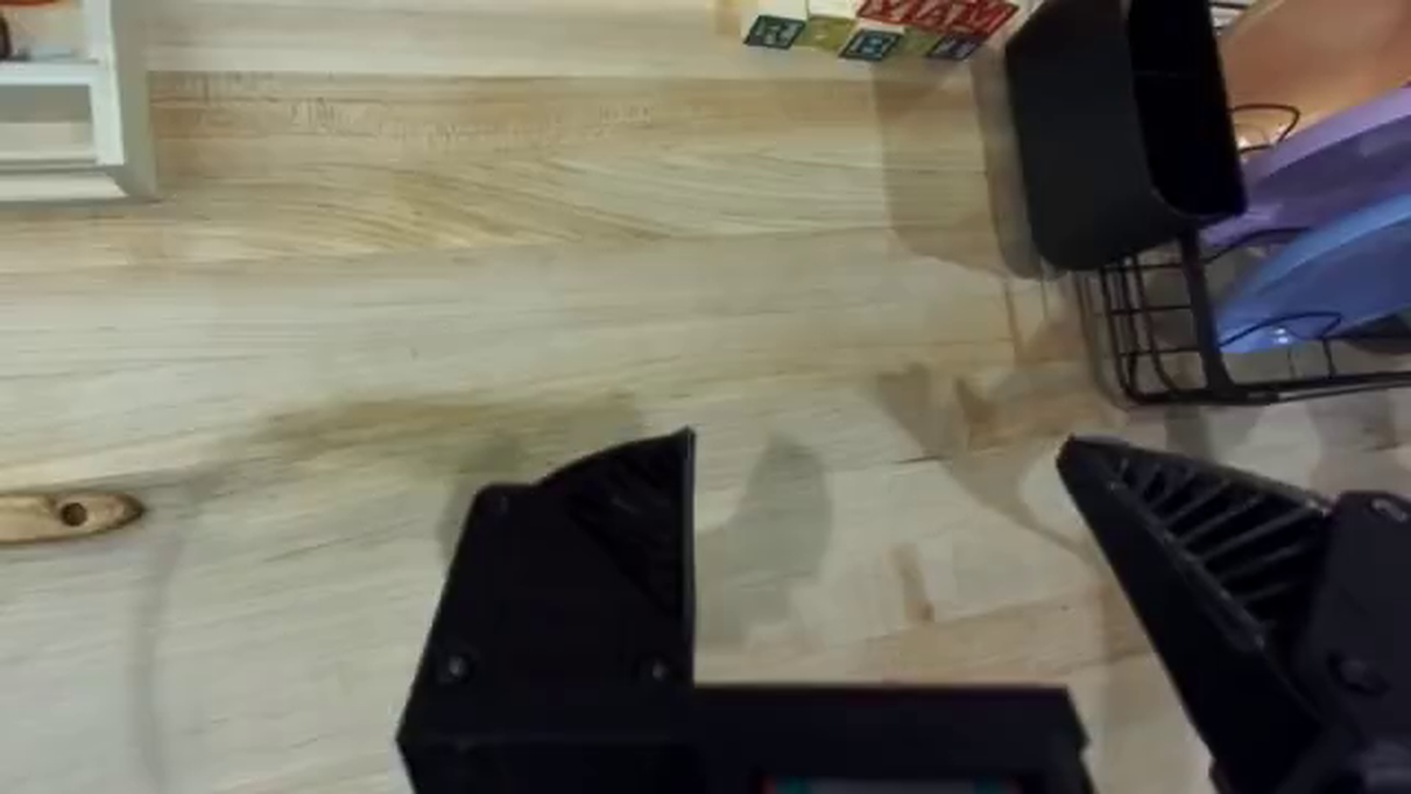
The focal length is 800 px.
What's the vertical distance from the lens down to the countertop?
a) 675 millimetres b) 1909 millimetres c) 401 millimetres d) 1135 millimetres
c)
